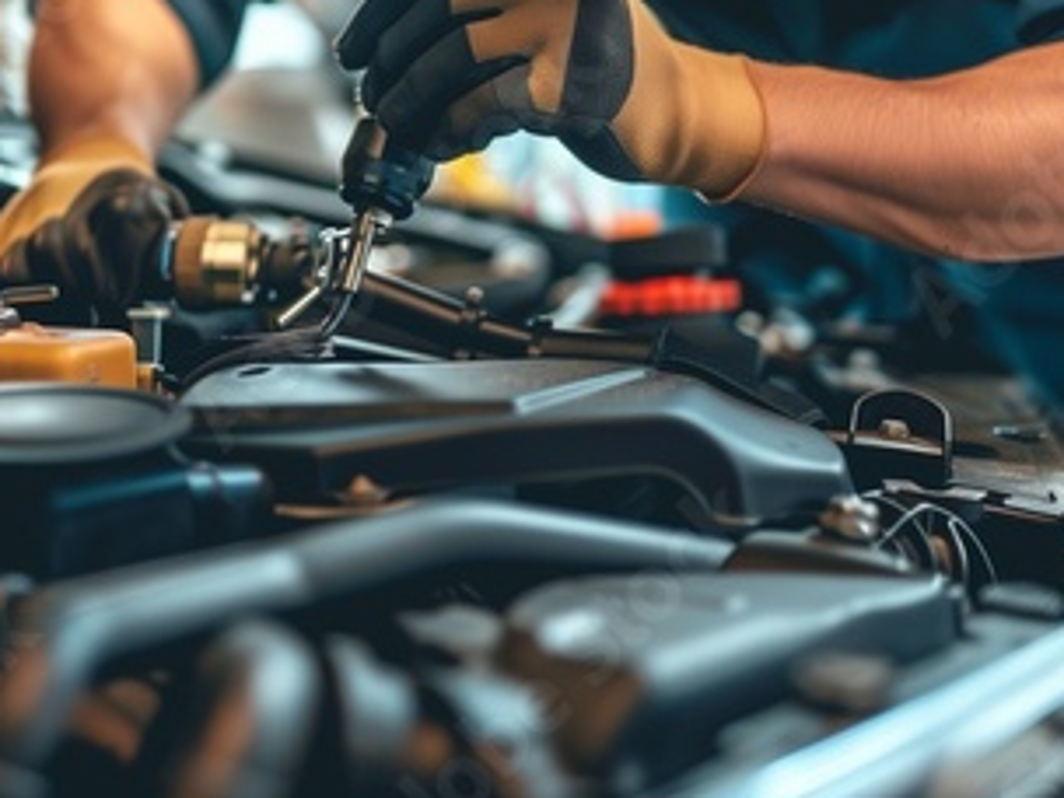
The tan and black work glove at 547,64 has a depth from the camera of 109.9 cm.
